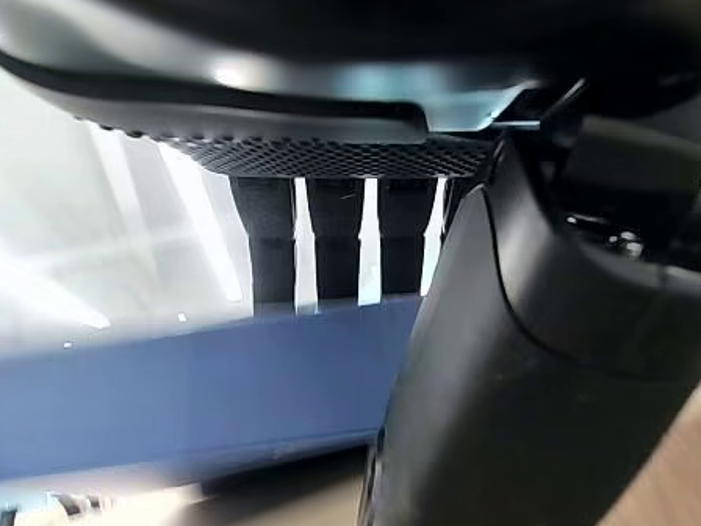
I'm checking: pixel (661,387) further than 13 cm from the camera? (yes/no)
No
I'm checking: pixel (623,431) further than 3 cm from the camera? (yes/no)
Yes
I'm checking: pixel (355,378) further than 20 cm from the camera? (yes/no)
No
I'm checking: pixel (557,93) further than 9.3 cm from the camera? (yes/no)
No
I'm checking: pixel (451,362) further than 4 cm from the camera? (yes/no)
Yes
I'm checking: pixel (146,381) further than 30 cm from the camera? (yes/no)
No
